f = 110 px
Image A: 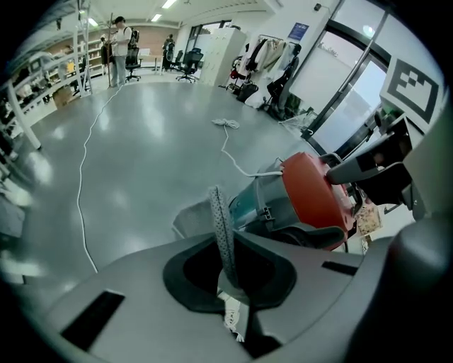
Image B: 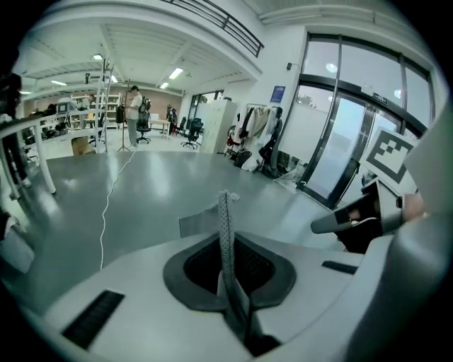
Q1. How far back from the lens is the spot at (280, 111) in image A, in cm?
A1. 182.2

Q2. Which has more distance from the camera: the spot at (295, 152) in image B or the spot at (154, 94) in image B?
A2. spot at (154, 94) in image B

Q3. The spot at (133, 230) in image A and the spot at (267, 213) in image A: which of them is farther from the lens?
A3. spot at (133, 230) in image A

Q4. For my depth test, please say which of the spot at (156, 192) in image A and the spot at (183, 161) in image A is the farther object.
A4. spot at (183, 161) in image A

